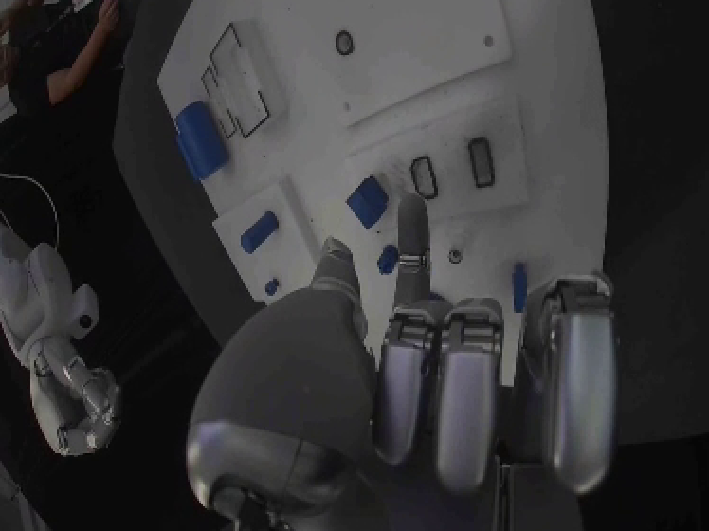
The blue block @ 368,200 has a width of 2.4 cm.
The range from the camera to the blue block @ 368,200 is 16.2 cm.
